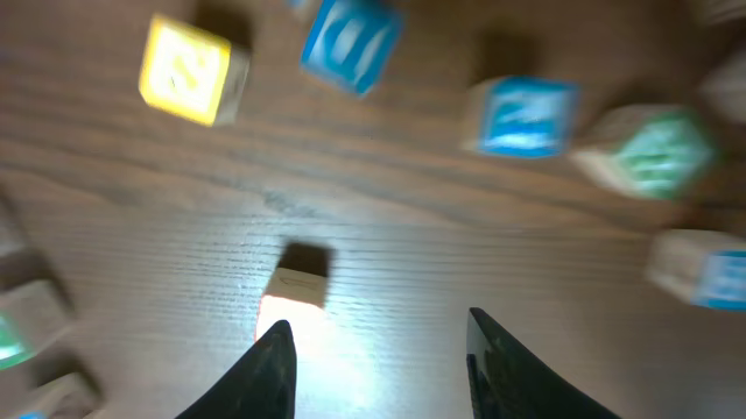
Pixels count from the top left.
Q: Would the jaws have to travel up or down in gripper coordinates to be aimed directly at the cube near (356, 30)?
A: up
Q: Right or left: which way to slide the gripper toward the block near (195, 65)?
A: left
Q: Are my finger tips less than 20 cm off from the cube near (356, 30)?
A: yes
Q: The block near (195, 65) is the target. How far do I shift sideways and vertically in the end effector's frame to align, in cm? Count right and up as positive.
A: [-6.8, 6.1]
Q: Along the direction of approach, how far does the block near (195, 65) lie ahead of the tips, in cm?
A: 8.4
